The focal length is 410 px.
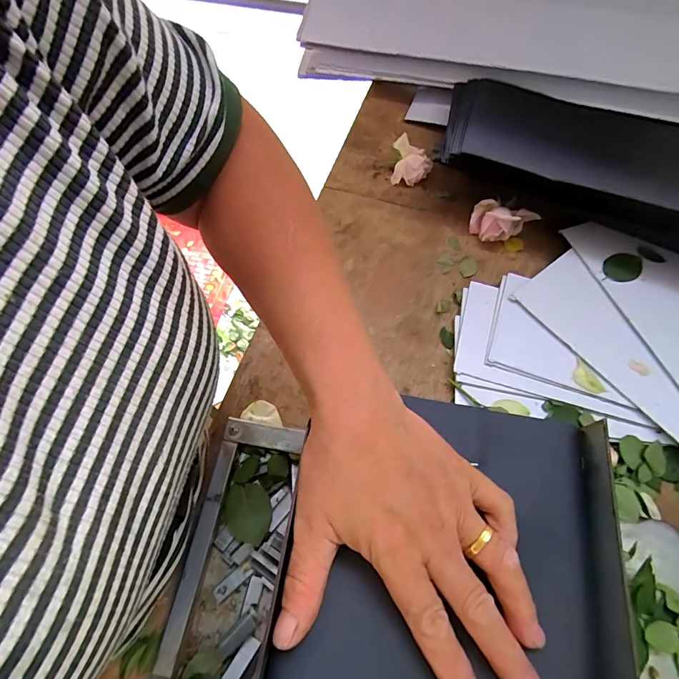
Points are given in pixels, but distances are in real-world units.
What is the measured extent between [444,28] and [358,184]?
0.473 meters

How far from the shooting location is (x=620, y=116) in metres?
0.573

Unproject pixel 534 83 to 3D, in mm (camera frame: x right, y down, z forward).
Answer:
(276, -363, 579)

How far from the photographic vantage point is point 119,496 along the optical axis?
17.1 centimetres

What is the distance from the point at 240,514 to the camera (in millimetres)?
361

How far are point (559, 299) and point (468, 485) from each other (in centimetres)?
31.8

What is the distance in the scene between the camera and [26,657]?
0.135 m

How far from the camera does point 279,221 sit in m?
0.248

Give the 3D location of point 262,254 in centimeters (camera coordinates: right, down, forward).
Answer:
(-4.6, -5.1, 24.4)

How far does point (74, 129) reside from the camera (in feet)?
0.533

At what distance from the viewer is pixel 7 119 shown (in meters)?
0.144

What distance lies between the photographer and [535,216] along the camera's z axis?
19.80 inches

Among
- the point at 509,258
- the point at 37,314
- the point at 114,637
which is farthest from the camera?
the point at 509,258

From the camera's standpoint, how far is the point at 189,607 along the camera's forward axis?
1.069 ft

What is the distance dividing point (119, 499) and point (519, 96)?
0.693 meters

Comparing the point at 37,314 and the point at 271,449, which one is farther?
the point at 271,449

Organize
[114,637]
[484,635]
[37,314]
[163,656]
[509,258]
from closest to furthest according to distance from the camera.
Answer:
[37,314], [114,637], [484,635], [163,656], [509,258]

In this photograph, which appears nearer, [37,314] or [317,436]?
[37,314]

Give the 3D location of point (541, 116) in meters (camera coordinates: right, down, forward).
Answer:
(0.295, -0.326, 0.597)

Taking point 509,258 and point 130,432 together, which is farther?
point 509,258

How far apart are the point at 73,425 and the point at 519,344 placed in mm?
408

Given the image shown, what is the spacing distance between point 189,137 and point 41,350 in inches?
5.65

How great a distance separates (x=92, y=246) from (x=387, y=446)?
16.4 cm
